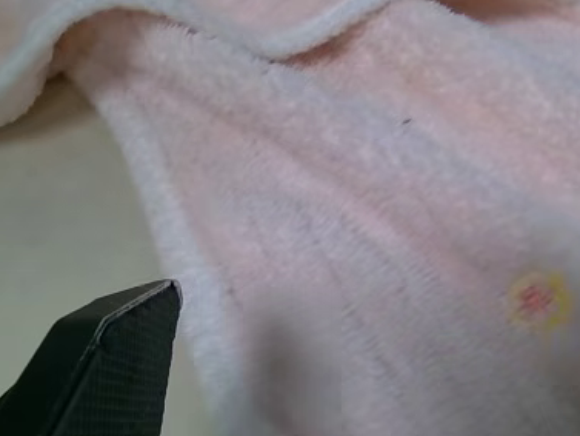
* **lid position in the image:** Can't see any lid.
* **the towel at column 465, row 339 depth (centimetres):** 12.9
